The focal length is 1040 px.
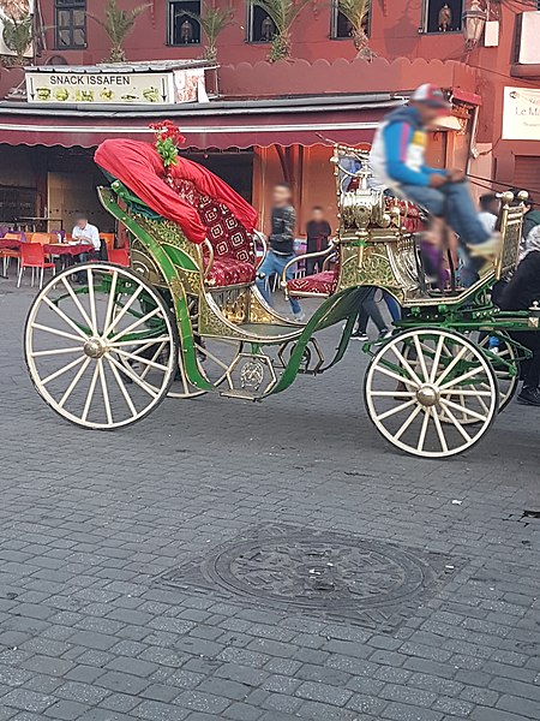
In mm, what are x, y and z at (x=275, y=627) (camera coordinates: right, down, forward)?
(24, 1202, 4660)

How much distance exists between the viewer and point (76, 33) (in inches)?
837

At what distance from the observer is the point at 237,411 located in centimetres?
916

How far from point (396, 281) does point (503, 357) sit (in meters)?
1.57

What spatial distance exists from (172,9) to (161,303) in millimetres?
14128

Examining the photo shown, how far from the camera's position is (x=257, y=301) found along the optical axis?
29.1 ft

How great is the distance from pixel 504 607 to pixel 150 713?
1.93 metres

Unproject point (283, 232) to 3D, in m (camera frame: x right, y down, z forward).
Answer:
(0.12, -1.13, 9.14)

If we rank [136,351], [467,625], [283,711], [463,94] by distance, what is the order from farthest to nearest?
[463,94], [136,351], [467,625], [283,711]

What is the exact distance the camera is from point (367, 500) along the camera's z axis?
6602 millimetres

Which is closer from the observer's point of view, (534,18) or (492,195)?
(492,195)

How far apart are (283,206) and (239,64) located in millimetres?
11531

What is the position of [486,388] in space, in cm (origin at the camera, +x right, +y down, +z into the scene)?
(159, 21, 759)

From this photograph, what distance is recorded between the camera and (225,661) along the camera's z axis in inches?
169

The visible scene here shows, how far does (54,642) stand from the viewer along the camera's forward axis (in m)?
4.43

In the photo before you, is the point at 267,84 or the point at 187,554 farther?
the point at 267,84

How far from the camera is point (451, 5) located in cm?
1812

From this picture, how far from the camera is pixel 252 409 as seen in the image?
365 inches

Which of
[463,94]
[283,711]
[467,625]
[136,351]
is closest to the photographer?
[283,711]

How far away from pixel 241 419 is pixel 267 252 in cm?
199

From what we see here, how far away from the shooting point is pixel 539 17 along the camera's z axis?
17.3m

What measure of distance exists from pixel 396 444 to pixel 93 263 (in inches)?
108
